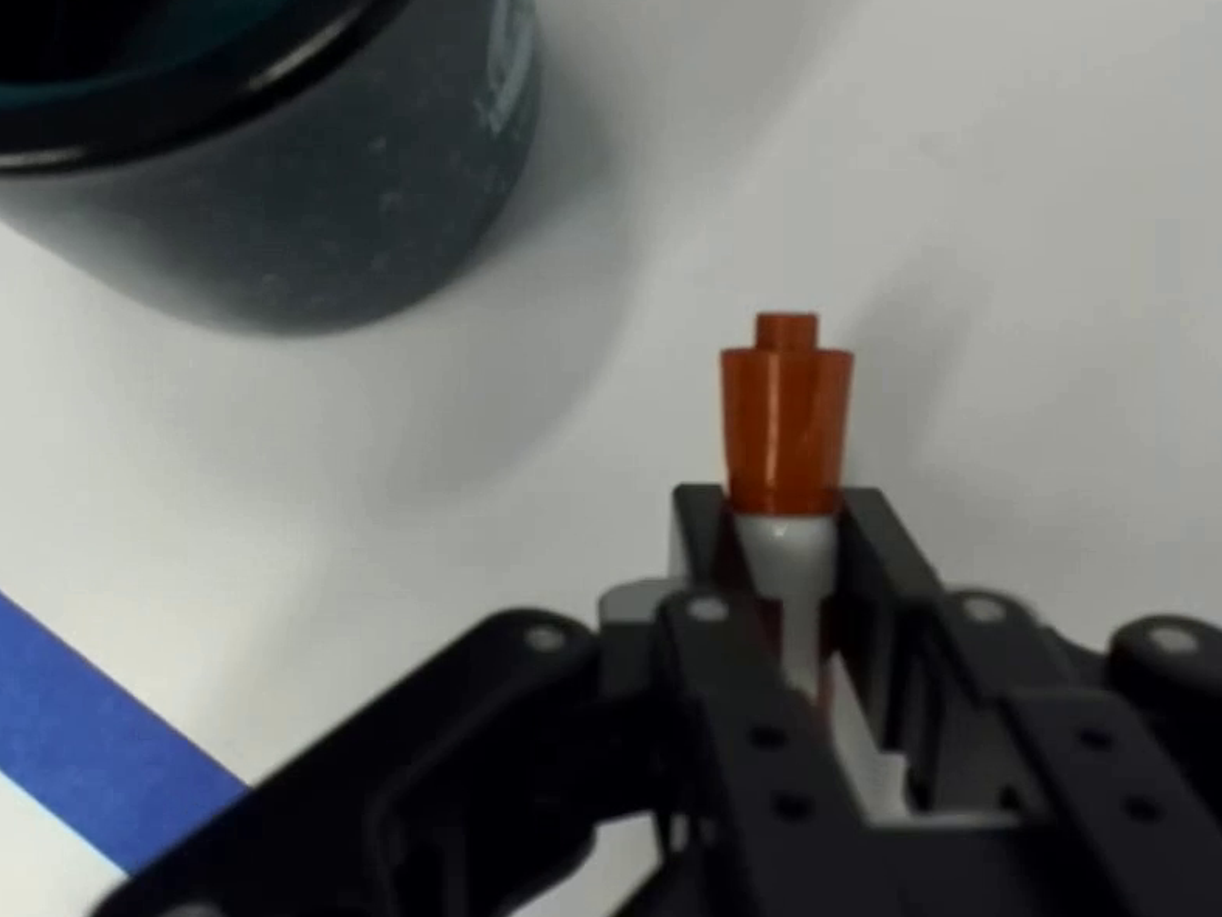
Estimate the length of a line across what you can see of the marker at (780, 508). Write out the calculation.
True size ≈ 1.5 cm
Edge pixels: (732, 508), (839, 508)
Size in the image = 839 − 732 = 107 px
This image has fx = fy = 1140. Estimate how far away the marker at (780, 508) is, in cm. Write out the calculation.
Depth = focal length × true size / size in the image = 1140 × 1.5 / 107 = 16.0 cm
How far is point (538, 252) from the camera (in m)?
0.206
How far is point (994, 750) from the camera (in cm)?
10.3
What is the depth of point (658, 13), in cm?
21.2
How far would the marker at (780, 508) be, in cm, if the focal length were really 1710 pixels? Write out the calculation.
Depth = focal length × true size / size in the image = 1710 × 1.5 / 107 = 24.0 cm
